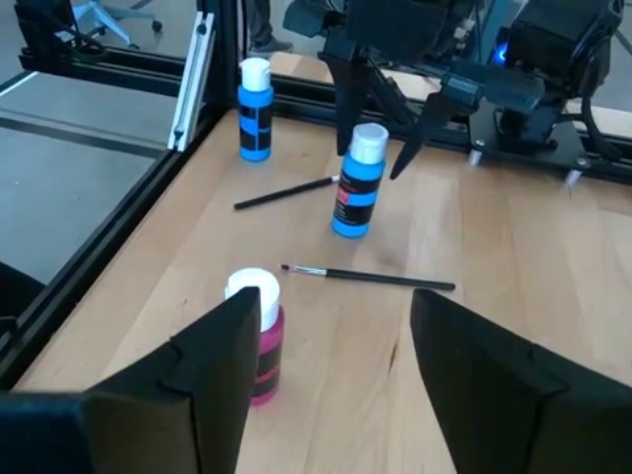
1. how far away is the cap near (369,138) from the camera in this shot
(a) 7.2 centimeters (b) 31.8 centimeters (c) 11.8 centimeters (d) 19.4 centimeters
(b)
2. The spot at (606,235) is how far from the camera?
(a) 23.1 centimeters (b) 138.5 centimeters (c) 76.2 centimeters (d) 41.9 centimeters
(d)
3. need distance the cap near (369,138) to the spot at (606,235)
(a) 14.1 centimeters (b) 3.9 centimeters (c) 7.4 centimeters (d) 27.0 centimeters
(d)
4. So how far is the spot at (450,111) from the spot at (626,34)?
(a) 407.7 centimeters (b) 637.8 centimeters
(a)
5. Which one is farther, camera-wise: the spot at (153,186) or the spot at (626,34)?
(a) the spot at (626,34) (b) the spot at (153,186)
(a)
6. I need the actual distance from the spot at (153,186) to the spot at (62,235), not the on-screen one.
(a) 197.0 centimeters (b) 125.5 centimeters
(b)
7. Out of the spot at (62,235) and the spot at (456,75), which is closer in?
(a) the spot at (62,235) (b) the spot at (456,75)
(b)
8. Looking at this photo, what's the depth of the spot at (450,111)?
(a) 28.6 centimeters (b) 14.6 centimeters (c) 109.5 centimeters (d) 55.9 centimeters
(a)
